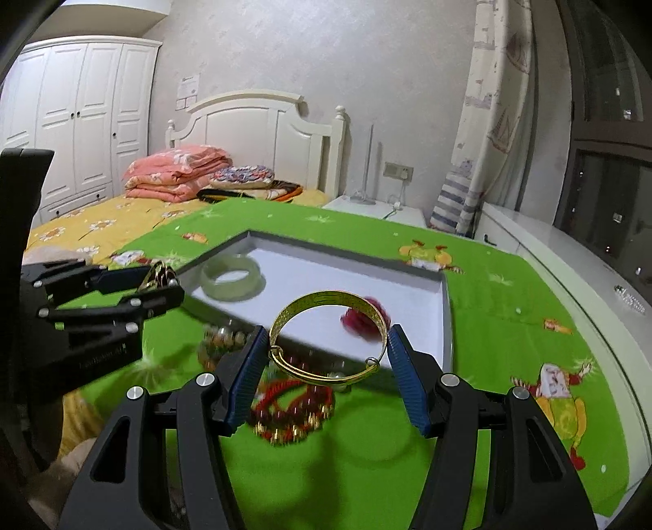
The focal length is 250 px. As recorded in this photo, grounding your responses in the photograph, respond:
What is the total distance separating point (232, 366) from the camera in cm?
8.0

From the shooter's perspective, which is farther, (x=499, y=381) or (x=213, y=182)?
(x=213, y=182)

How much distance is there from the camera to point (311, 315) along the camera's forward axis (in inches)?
10.11

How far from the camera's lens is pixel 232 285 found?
26.3cm

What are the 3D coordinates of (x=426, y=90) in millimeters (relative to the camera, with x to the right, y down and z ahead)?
(579, -1044, 1112)

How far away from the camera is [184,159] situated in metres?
1.204

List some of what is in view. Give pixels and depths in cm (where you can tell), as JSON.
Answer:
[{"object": "tray", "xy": [446, 326], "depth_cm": 21.6}, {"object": "gold bangle", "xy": [328, 338]}]

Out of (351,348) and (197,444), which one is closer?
(197,444)

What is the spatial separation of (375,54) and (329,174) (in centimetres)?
86.1

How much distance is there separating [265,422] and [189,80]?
241.7cm

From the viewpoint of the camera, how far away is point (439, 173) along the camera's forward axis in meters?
1.315

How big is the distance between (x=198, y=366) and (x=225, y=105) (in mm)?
1873

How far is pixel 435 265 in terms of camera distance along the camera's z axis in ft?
1.288

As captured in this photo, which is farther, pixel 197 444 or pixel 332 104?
pixel 332 104

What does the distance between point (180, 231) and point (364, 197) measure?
1203 millimetres

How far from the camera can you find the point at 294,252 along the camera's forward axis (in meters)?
0.358

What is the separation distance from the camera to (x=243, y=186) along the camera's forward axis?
118.1 cm

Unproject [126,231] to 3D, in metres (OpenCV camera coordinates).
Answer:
(-0.876, -0.165, 0.829)
